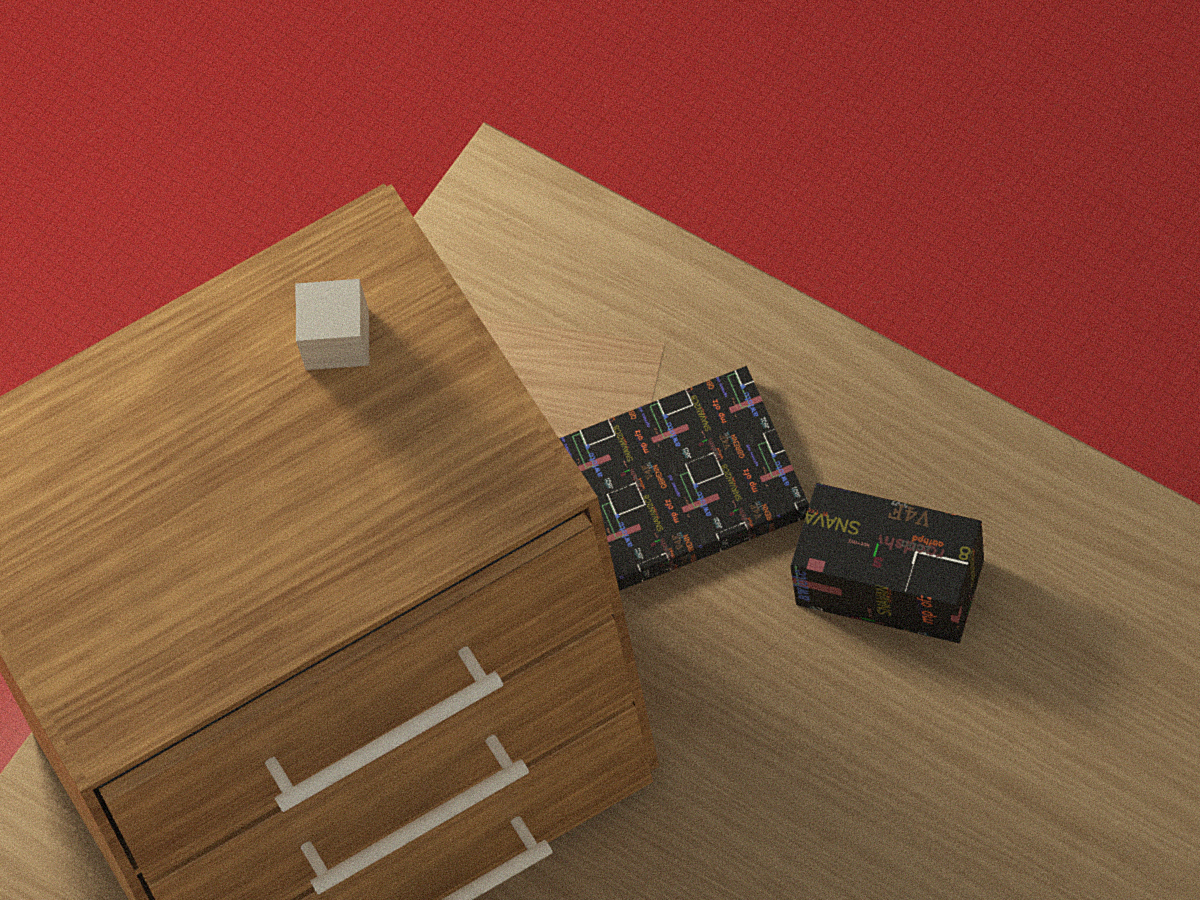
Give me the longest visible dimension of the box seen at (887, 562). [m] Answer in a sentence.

The true length of the box seen at (887, 562), not its pixel size, is 0.13 m.

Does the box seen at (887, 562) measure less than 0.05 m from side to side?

no

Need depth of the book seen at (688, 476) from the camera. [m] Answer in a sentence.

The distance from the camera to the book seen at (688, 476) comes out to 3.59 m.

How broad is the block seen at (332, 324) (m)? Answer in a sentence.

The physical width of the block seen at (332, 324) comes out to 0.05 m.

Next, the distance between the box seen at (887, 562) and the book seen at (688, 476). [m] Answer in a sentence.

As the crow flies, the box seen at (887, 562) to the book seen at (688, 476) is 0.19 m.

